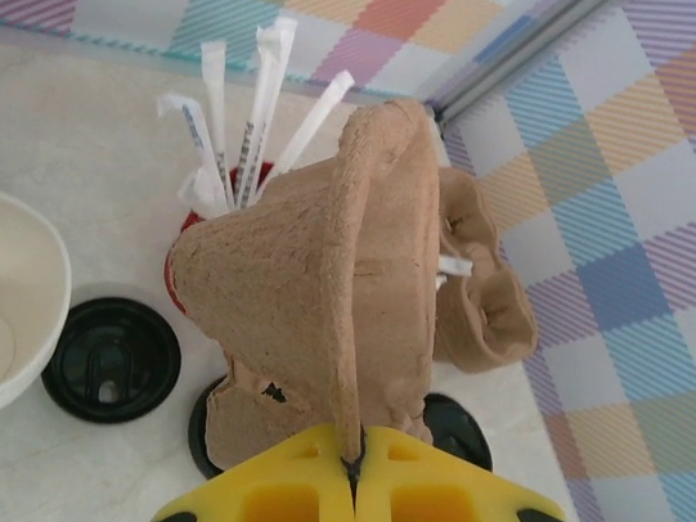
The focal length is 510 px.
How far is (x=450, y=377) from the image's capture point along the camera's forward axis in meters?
0.557

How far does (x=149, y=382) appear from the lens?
0.360 metres

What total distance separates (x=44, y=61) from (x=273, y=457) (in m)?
0.460

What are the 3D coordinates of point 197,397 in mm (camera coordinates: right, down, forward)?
(-116, 106, 389)

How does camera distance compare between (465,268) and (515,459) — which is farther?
(515,459)

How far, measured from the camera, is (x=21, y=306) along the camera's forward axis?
22.9 cm

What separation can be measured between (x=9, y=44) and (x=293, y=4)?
25.2 centimetres

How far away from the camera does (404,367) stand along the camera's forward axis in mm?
119

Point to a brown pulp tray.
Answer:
[319,277]

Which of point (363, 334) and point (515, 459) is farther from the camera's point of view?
point (515, 459)

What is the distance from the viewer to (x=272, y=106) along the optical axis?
0.332m

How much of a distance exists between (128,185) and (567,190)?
0.529m

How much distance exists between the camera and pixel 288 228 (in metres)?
0.102

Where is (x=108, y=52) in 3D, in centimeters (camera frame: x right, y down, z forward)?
(-22.3, -19.5, 47.0)

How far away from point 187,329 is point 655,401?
21.22 inches

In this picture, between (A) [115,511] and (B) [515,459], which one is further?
(B) [515,459]

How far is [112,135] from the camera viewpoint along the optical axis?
16.86 inches

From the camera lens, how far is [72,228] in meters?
0.382
